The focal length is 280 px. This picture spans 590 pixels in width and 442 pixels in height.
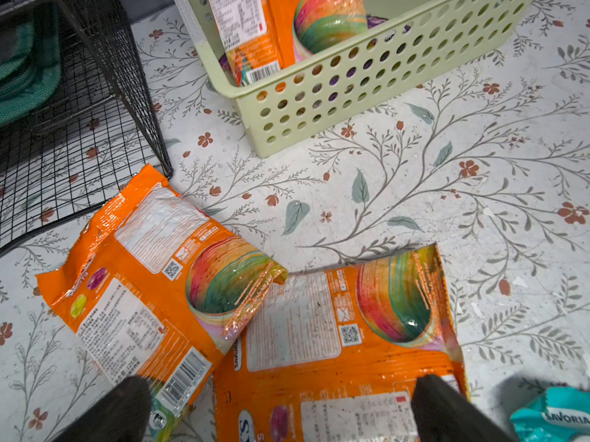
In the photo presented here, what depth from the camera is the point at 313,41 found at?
0.219 m

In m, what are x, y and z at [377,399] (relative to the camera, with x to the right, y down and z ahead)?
(0.045, 0.092, 0.153)

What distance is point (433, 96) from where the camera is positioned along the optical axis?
0.917ft

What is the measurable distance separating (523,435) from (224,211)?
0.787 ft

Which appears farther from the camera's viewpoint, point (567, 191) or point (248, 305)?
point (567, 191)

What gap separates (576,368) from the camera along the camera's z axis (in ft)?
0.594

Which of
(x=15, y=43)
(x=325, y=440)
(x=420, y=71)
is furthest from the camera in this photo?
(x=420, y=71)

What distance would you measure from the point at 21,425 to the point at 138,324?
115 millimetres

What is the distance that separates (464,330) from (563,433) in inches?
2.42

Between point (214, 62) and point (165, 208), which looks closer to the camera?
point (214, 62)

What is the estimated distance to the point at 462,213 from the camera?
22.9 centimetres

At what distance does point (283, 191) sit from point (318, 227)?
0.147 feet

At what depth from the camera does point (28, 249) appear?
0.812 feet

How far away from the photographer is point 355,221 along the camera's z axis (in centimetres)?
23.3

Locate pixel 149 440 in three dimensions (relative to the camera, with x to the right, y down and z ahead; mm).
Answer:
(-100, 141, 180)

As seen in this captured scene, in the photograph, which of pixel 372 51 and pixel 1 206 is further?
pixel 1 206

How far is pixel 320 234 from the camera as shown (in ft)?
0.758

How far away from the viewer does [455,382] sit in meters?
0.160

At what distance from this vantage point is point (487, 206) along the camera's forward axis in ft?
0.752

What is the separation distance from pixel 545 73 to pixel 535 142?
3.12 inches

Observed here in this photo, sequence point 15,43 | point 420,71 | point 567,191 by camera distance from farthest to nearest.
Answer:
point 420,71
point 567,191
point 15,43

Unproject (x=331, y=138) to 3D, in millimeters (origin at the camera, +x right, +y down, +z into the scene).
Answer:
(33, -73, 270)

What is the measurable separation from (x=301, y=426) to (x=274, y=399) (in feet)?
0.065
